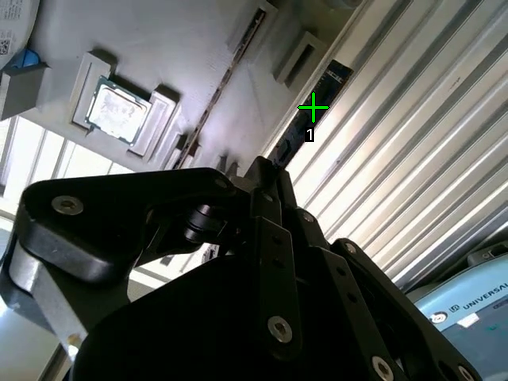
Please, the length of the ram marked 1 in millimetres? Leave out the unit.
52
